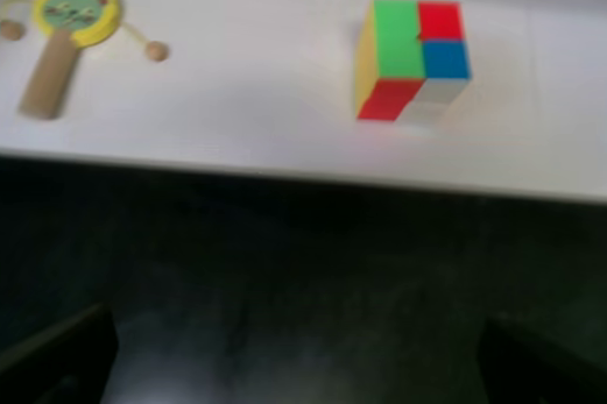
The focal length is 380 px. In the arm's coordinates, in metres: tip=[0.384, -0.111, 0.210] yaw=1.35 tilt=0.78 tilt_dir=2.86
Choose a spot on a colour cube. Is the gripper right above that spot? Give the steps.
Colour cube: pixel (413, 58)
Spot straight below the gripper: (280, 310)
Offset right in the image ≈ 0.060 m
Offset up in the image ≈ 0.128 m
Image right, in the arm's axes = (cos(yaw), sin(yaw)) = (cos(1.35), sin(1.35)) = (0.219, 0.976)
Image up, in the arm's axes = (-sin(yaw), cos(yaw)) = (-0.976, 0.219)
Move = offset right * image right + offset up * image up = 0.060 * (0.219, 0.976) + 0.128 * (-0.976, 0.219) = (-0.112, 0.087) m
Target = tip + move = (0.384, -0.111) + (-0.112, 0.087) = (0.272, -0.024) m
Distance to move = sqrt((-0.112)^2 + 0.087^2) = 0.142 m
Lined up (within 0.02 m)? 0.142 >= 0.02, so no
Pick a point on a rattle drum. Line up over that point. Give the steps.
Rattle drum: pixel (56, 28)
Spot straight below the gripper: (280, 310)
Offset right in the image ≈ -0.146 m
Offset up in the image ≈ 0.161 m
Image right, in the arm's axes = (cos(yaw), sin(yaw)) = (cos(1.35), sin(1.35)) = (0.219, 0.976)
Image up, in the arm's axes = (-sin(yaw), cos(yaw)) = (-0.976, 0.219)
Move = offset right * image right + offset up * image up = -0.146 * (0.219, 0.976) + 0.161 * (-0.976, 0.219) = (-0.189, -0.107) m
Target = tip + move = (0.384, -0.111) + (-0.189, -0.107) = (0.195, -0.218) m
Distance to move = sqrt((-0.189)^2 + (-0.107)^2) = 0.217 m
Lined up before moving (within 0.02 m)? 0.217 >= 0.02, so no
